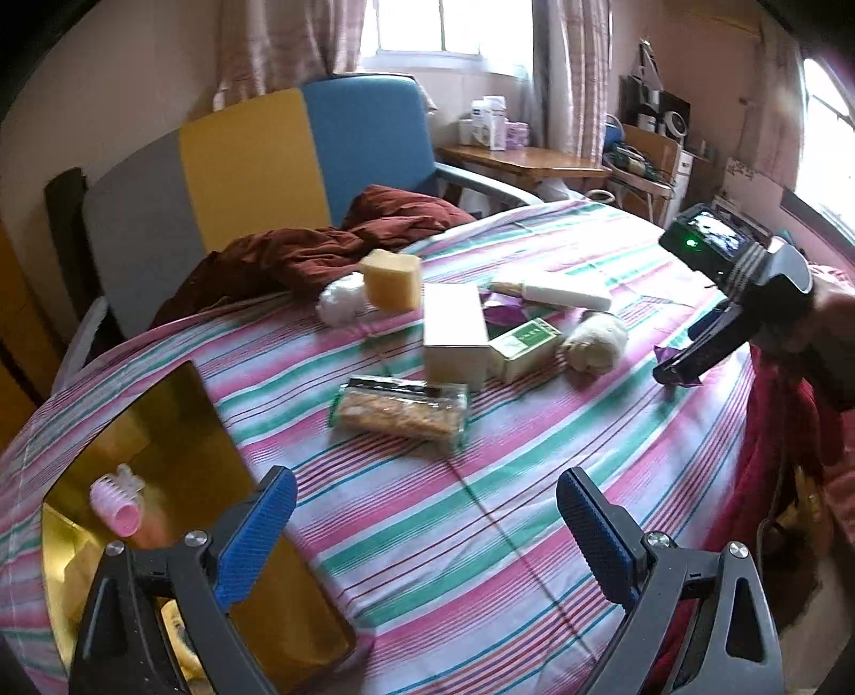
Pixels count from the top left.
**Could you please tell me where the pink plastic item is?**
In the gold-coloured container

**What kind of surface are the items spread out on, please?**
They are on a striped cloth in pink, green, white and blue.

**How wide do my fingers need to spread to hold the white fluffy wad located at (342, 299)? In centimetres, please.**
5.7

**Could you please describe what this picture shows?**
A gripper's two blue-padded fingers reach over a bed scattered with boxes, a clear packet and other small items, with a gold-coloured container on the left, a second gripping device held on the right, and a chair and windows in the background.

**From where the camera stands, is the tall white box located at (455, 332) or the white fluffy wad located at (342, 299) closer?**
tall white box

